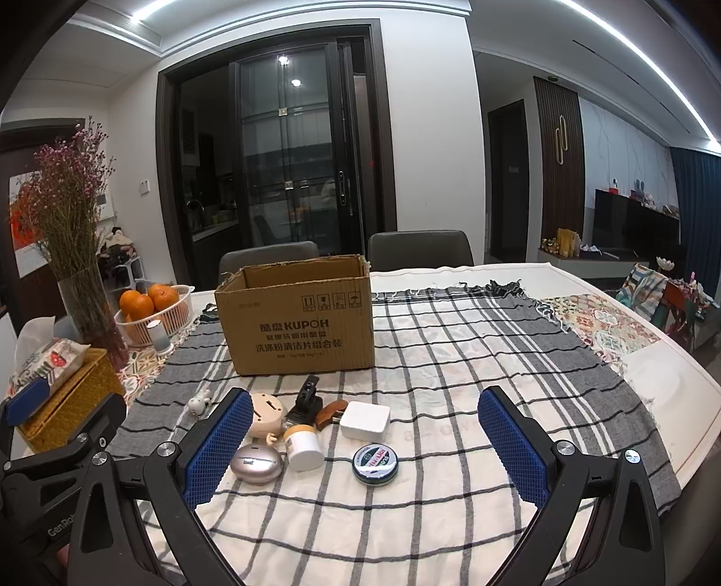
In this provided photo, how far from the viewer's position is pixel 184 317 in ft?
2.022

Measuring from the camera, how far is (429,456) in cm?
27.7

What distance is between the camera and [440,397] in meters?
0.362

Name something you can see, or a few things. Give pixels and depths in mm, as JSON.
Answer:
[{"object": "white jar", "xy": [303, 446], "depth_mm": 260}, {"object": "open cardboard box", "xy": [299, 318], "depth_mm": 384}, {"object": "silver oval case", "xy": [256, 464], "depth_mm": 247}, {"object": "white square block", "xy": [365, 420], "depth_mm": 311}, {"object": "black clip", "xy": [306, 397], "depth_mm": 319}, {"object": "round tin", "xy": [374, 463], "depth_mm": 258}]

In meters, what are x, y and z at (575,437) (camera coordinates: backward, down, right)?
(-0.251, 0.162, 0.270)

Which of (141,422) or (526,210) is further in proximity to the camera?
(526,210)

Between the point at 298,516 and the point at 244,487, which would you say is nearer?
the point at 298,516

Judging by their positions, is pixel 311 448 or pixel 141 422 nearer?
pixel 311 448

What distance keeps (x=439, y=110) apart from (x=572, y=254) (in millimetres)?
1927

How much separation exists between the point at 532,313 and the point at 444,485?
1.530 feet

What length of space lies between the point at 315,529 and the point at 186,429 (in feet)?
0.785

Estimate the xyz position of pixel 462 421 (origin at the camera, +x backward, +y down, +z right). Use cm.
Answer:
(-31.8, 14.1, 12.4)

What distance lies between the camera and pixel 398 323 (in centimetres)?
56.4

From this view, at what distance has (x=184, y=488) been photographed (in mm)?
54

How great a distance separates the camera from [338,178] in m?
1.576

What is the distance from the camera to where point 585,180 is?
83.39 inches

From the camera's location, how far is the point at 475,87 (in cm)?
123.3

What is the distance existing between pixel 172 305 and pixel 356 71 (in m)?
1.769
